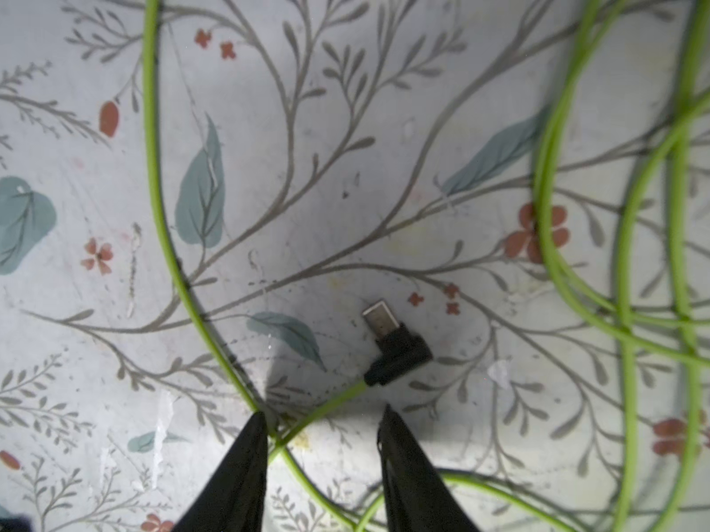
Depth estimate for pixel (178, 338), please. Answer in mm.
90 millimetres
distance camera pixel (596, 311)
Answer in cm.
8.8 centimetres
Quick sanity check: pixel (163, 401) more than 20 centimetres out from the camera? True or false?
false
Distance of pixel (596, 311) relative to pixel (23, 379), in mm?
183 millimetres
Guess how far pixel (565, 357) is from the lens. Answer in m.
0.091 metres
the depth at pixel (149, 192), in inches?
3.1 inches
